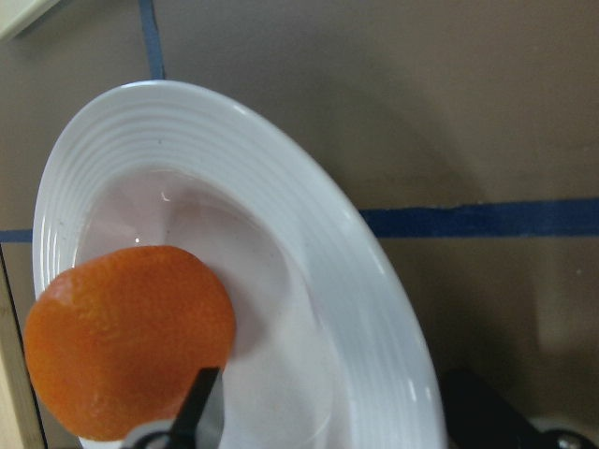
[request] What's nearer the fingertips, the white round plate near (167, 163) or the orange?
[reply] the orange
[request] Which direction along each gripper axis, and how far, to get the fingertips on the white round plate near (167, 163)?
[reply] 0.062 m left, 0.081 m up and 0.007 m forward
